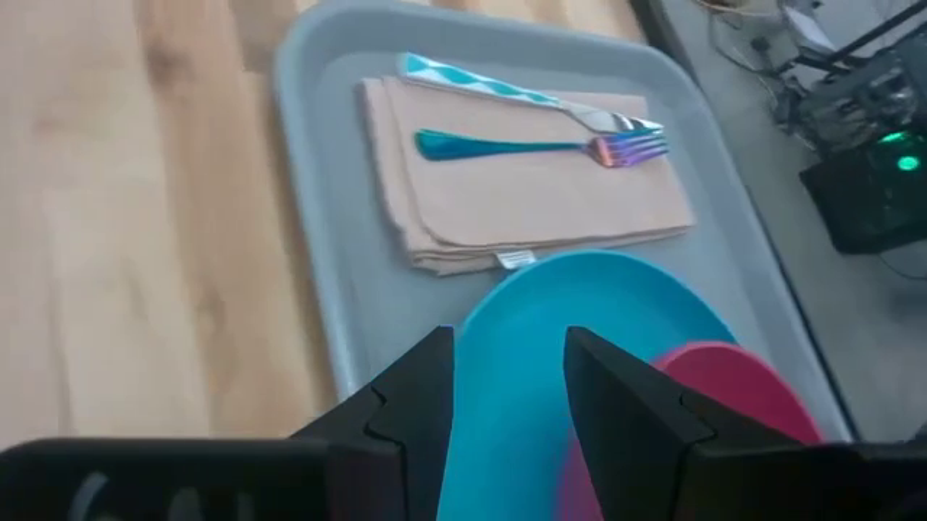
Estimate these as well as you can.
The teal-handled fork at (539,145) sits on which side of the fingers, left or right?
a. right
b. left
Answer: a.
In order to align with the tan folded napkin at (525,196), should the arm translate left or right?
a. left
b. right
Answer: b.
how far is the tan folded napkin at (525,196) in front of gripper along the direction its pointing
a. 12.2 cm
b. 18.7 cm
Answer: b.
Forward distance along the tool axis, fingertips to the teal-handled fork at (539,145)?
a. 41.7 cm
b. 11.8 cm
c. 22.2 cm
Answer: c.
